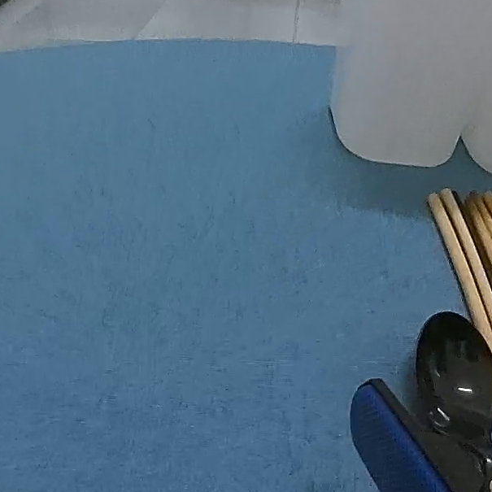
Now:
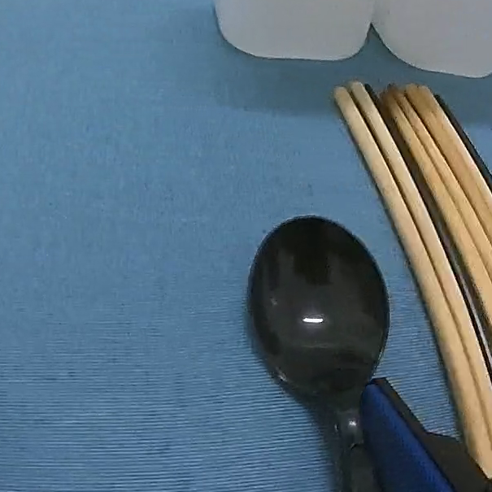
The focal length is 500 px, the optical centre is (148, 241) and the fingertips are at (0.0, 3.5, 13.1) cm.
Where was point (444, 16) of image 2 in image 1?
out of view
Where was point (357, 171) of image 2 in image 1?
[443, 266]
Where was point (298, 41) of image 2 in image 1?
[401, 150]
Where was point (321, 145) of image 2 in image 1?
[415, 243]
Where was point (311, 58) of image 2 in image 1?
[410, 164]
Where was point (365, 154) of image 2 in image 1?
[450, 252]
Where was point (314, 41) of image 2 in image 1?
[414, 150]
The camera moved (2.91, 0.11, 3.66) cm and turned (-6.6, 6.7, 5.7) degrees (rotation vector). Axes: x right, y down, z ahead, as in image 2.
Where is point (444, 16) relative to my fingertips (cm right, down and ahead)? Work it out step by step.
Same point in image 1: out of view, so can't triangulate
Depth ≈ 16.7 cm
Right of the camera ≈ 12.4 cm
Down from the camera ≈ -9.4 cm
From the fingertips = (right, down, depth) − fingertips = (12.4, -9.4, 16.7) − (0.0, 3.5, 13.1) = (12.4, -12.9, 3.6) cm
Between the fingers? no
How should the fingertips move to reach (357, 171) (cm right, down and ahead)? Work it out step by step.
Same point in image 1: (443, 266)
Lens distortion: too large to triangulate
Depth ≈ 15.4 cm
Right of the camera ≈ 6.9 cm
Down from the camera ≈ -2.3 cm
From the fingertips = (right, down, depth) − fingertips = (6.9, -2.3, 15.4) − (0.0, 3.5, 13.1) = (6.9, -5.8, 2.3) cm
Between the fingers? no
